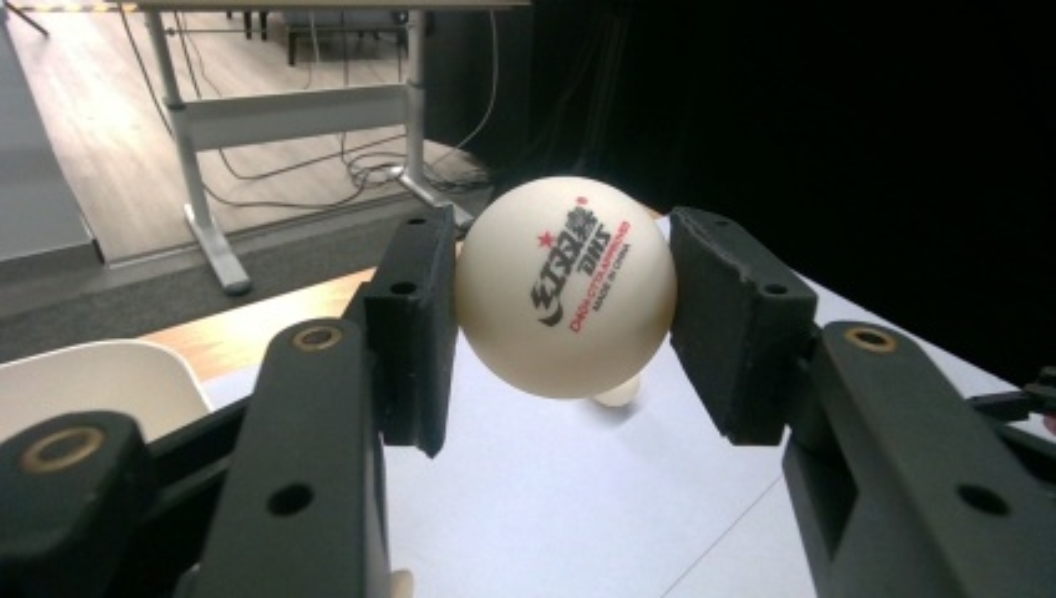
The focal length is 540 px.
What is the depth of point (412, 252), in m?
0.10
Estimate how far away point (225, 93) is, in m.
2.75
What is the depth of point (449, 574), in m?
0.30
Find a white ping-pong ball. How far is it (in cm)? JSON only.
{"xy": [566, 287], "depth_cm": 10.0}
